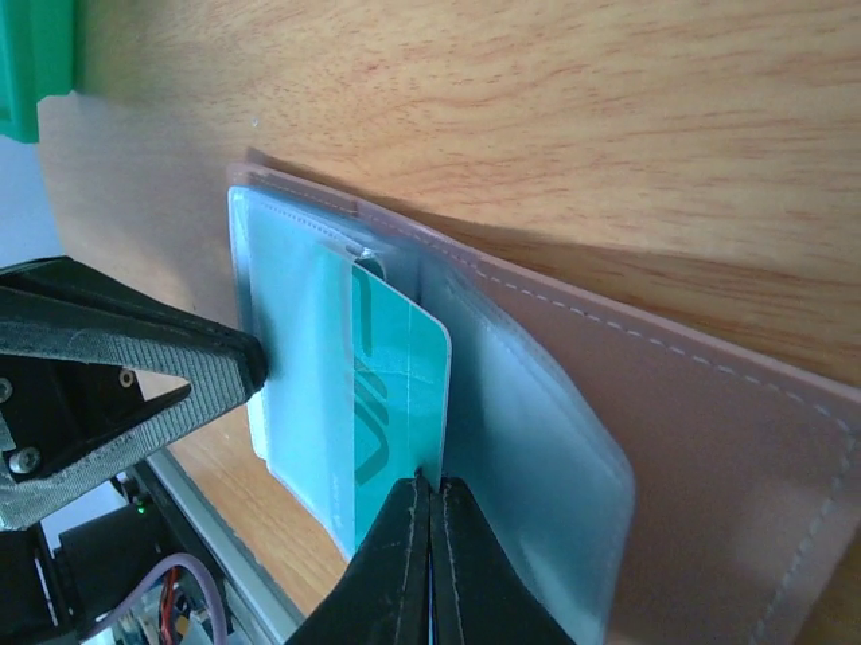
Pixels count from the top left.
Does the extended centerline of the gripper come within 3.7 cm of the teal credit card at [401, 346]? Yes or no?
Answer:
yes
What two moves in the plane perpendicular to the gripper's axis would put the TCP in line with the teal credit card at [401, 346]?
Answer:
left: 0.2 in and up: 0.9 in
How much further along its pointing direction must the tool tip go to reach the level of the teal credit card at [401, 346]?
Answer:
0.7 in
